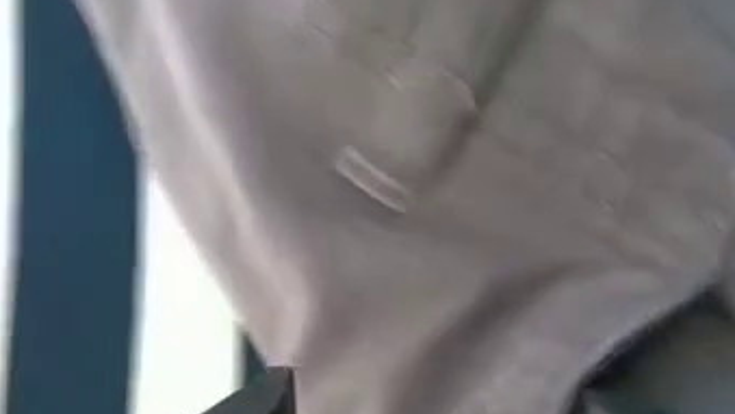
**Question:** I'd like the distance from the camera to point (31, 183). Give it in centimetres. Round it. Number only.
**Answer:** 31

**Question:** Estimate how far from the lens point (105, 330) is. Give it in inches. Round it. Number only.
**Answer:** 13

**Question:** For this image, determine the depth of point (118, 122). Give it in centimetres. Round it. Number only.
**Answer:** 35

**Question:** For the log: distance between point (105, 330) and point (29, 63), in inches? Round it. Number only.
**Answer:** 5

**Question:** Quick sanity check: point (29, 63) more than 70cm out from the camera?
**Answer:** no

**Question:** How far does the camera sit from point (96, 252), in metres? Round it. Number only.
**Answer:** 0.33

